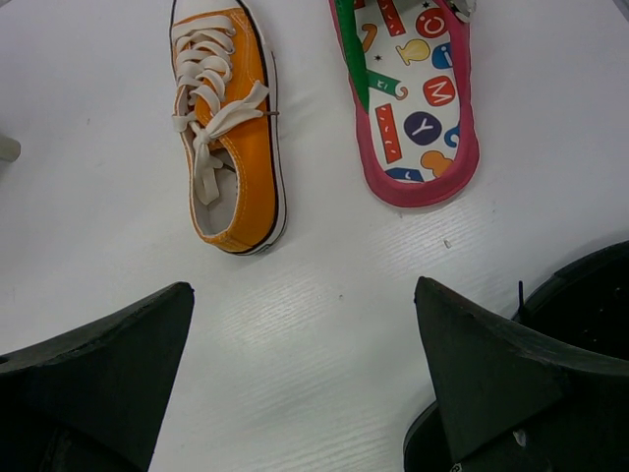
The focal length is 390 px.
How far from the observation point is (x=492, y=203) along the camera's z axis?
0.292 meters

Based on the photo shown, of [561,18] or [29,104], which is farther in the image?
[29,104]

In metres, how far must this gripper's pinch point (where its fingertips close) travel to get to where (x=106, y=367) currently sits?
0.075

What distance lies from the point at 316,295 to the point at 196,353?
0.381 feet

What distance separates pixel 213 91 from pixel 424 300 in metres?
0.226

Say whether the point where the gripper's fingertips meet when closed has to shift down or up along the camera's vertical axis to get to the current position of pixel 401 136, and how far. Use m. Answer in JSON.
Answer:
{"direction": "up", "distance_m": 0.092}

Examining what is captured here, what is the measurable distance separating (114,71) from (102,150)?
0.084 meters

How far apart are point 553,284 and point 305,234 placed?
0.602ft

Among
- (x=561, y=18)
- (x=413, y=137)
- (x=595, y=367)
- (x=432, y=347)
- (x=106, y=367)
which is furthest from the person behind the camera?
(x=561, y=18)

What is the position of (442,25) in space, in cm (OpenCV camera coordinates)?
(9.4, -15.8, 28.5)

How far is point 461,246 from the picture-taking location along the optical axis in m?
0.292

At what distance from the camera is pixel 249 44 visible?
31.8 cm

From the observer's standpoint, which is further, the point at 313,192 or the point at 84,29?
the point at 84,29

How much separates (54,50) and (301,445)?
46.6cm

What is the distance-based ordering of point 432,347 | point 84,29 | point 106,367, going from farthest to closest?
point 84,29 → point 432,347 → point 106,367

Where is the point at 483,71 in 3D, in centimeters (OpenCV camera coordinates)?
(13.3, -13.4, 30.7)

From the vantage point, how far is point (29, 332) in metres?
0.369

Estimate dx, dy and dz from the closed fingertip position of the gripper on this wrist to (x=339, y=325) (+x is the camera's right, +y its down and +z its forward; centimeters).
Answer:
(2.3, 4.9, 15.6)

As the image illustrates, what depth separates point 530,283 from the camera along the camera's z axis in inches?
10.95

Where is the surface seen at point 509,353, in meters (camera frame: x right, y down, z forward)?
(0.038, 0.023, 0.077)

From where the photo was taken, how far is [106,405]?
0.289 feet

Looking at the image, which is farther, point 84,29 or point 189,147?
point 84,29

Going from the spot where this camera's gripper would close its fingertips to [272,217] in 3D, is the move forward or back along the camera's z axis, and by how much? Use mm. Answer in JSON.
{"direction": "forward", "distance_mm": 148}

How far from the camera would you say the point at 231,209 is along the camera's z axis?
0.966ft

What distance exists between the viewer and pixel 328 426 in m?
0.296

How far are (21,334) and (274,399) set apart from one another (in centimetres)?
26.2

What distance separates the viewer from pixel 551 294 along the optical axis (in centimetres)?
25.1
